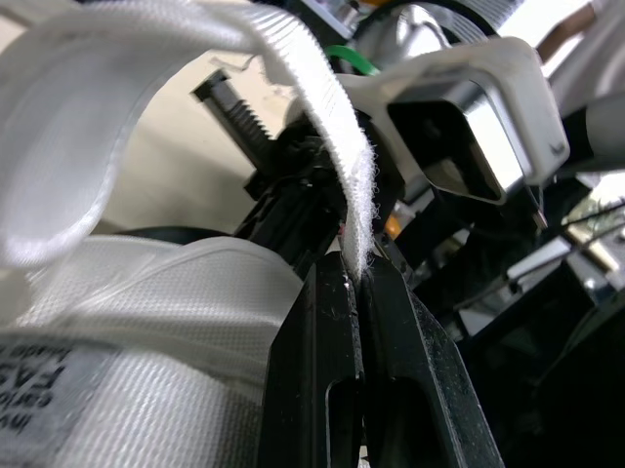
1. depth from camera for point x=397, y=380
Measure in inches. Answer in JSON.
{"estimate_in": 2.2}
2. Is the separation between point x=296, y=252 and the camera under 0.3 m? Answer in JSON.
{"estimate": true}
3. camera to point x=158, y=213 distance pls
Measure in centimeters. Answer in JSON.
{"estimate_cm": 19.8}
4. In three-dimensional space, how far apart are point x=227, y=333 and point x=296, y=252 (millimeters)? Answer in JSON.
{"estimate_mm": 57}
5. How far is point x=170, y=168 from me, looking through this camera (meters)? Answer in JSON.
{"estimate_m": 0.225}
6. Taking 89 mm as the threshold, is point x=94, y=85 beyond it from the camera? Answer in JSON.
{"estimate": false}
